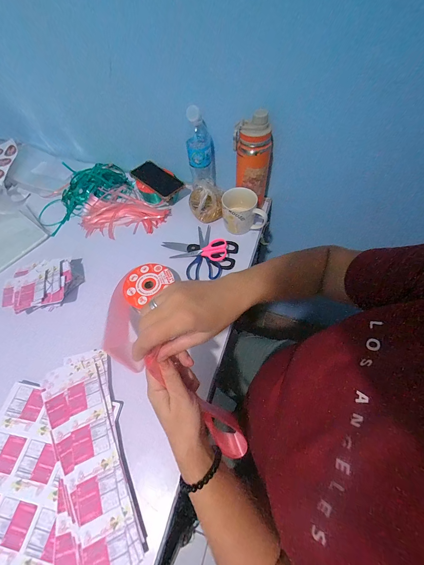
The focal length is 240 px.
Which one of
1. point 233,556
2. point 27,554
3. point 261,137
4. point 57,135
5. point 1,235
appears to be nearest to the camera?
point 233,556

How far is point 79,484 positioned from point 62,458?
5.0 centimetres

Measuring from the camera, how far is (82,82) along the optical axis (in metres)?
0.61

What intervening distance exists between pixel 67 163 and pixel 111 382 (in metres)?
0.82

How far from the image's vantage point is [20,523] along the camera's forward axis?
35.8 cm

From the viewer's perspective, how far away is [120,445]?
0.40 meters

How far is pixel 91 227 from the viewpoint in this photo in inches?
26.07

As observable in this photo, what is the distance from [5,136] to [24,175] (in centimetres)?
20.6

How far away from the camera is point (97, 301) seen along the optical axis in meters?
0.56

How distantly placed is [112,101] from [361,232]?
0.77 m

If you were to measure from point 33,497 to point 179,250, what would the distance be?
1.702 feet

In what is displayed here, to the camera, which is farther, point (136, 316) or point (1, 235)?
point (1, 235)

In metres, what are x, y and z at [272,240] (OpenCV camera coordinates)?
(0.216, -0.151, 0.848)

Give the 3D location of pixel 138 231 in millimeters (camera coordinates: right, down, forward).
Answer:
(-203, -140, 654)

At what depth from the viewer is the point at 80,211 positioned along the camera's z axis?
69.0cm

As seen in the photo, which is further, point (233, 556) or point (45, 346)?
point (45, 346)

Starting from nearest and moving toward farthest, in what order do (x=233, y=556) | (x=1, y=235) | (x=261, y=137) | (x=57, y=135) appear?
(x=233, y=556) < (x=261, y=137) < (x=1, y=235) < (x=57, y=135)

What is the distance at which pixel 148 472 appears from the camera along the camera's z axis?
40.2 cm

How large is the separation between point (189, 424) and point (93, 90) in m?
0.79

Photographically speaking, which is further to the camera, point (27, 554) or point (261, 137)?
point (261, 137)

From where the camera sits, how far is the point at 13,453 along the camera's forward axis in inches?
15.83

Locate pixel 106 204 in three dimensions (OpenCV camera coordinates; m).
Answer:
(-0.312, -0.230, 0.699)

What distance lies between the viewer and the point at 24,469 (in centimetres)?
39.1
